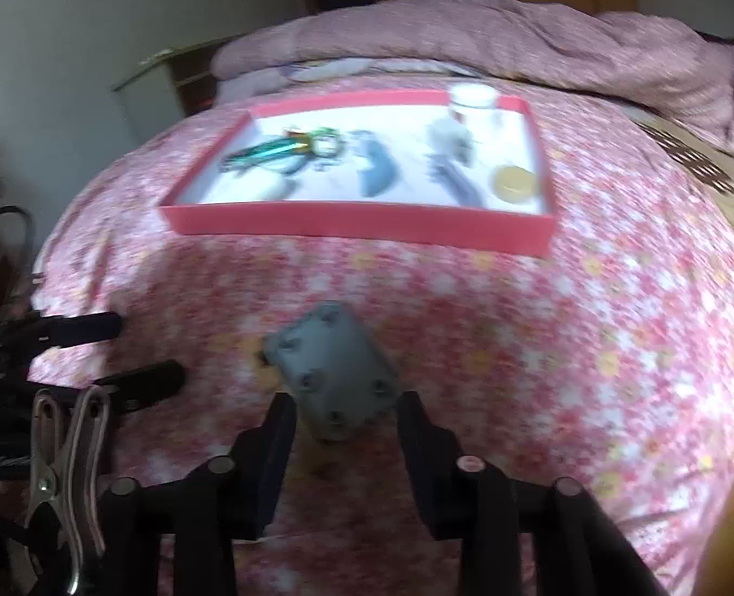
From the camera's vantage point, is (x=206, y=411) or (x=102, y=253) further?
(x=102, y=253)

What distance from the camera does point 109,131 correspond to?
1.088 meters

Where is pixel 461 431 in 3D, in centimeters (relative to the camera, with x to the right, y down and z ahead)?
(4.1, 5.6, 13.0)

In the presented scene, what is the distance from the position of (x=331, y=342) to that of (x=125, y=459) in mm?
142

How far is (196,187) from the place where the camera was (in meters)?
0.262

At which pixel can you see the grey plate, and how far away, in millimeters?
[334,375], 149 millimeters

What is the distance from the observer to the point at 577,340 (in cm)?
14.1

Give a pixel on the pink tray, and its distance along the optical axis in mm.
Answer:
[359, 221], 189 mm

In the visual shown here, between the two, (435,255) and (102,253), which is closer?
(435,255)

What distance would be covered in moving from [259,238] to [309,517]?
17.7cm

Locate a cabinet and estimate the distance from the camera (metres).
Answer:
(163, 85), 1.035 metres

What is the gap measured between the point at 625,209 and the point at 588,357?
0.124 m

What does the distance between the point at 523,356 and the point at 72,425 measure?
7.48 inches

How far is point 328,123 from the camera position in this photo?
305mm

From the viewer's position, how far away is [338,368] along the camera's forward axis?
0.151 m

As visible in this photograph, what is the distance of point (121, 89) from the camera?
1.041 m

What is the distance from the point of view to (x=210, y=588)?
3.7cm

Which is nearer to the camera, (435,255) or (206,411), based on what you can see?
(206,411)

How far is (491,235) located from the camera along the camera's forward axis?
0.559 ft

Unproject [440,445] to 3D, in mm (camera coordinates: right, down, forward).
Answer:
(19, 37, 77)
